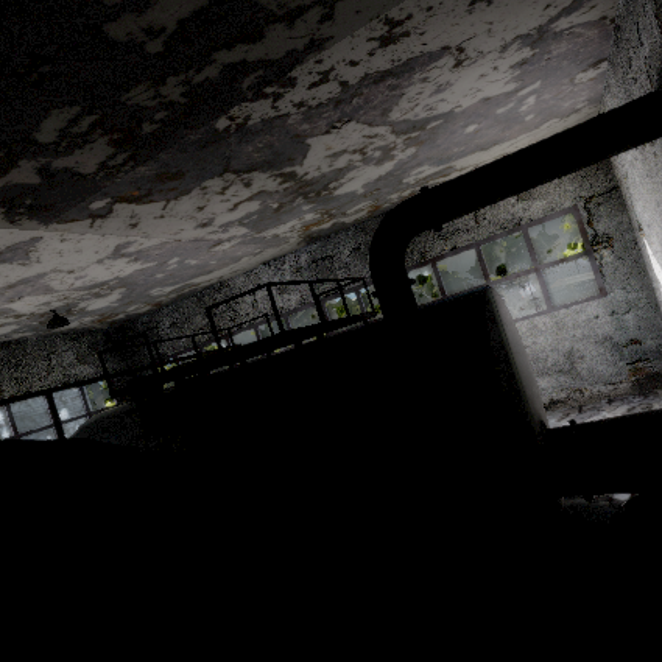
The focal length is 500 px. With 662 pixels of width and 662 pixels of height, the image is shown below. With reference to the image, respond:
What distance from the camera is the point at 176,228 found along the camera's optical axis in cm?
1046

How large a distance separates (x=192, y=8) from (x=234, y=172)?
4000mm

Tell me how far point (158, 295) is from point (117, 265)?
195 inches

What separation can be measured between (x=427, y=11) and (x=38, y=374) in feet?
54.5

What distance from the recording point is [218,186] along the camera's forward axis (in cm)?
889

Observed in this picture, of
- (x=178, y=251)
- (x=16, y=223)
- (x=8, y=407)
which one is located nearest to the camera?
(x=16, y=223)

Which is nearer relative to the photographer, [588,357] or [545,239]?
[588,357]

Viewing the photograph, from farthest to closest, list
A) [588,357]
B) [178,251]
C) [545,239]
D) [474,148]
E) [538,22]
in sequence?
[545,239], [588,357], [178,251], [474,148], [538,22]

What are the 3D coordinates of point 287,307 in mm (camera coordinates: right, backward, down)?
(-1476, -16878, -804)

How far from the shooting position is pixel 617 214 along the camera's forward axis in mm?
12400

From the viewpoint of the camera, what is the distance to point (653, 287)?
12.2 meters

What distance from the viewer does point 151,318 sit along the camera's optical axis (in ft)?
64.3

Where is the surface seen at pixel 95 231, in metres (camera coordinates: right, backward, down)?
(-4.32, -9.20, -1.84)

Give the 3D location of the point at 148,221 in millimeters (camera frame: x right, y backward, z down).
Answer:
(-3488, -9578, -2094)

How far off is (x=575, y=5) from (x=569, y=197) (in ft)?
22.9

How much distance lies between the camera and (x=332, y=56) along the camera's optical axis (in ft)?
19.6

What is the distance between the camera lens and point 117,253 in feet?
35.7

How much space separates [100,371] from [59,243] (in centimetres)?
1098

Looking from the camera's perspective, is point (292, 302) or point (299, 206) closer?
point (299, 206)

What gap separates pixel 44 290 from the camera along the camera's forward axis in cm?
1196

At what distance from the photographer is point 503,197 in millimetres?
7205

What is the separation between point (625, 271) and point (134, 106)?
11847 millimetres
